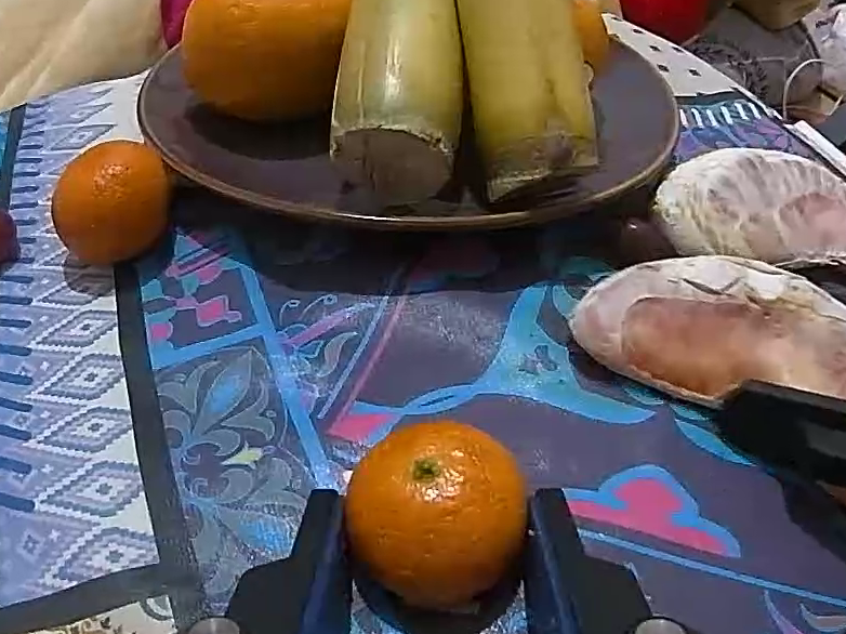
Prompt: Is a leftward sweep from the image centre the one that risks meeting the dark plate at 223,154?
Response: yes

Prompt: Measuring x from the photo's centre, increasing to the right, is the dark plate at 223,154's horizontal error negative or positive?
Response: negative

